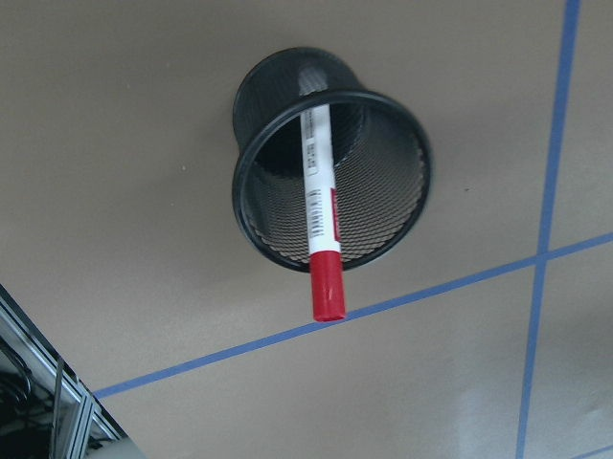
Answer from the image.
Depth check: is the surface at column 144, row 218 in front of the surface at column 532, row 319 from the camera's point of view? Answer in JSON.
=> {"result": true}
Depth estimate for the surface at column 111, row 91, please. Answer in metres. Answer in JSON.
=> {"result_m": 0.263}
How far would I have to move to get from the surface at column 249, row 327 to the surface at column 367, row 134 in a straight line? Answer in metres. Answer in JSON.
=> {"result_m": 0.197}
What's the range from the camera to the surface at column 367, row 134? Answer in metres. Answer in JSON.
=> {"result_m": 0.288}
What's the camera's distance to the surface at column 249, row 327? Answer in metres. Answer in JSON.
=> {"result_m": 0.385}
